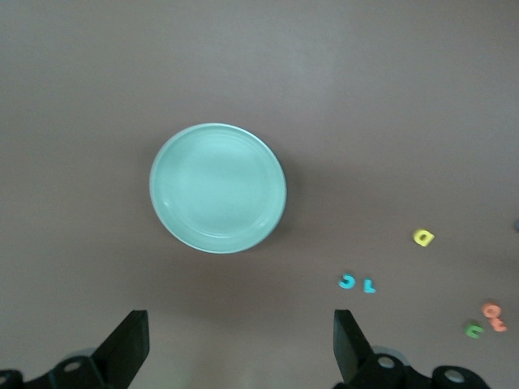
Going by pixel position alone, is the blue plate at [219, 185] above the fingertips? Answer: yes
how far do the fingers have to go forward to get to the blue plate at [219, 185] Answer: ~322 millimeters
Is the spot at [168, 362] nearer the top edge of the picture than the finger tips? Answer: no
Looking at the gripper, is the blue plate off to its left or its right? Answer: left
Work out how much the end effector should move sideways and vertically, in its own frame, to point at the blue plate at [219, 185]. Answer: left: 55 millimeters and up: 53 millimeters
